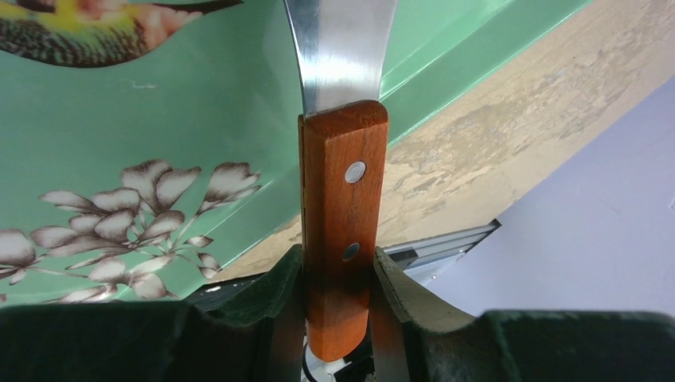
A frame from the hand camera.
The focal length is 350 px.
<question>From the camera's point of view, is the spot at 646,360 or the spot at 380,240 farther away?</question>
<answer>the spot at 380,240</answer>
<question>From the camera's point of view, is the spot at 356,131 or the spot at 275,40 farther away?</question>
<answer>the spot at 275,40</answer>
<question>From the camera's point of view, is the spot at 353,271 or the spot at 275,292 farther away?</question>
<answer>the spot at 353,271</answer>
<question>Looking at this photo, what's the depth of the spot at 24,217?</question>
<answer>11.2 centimeters</answer>
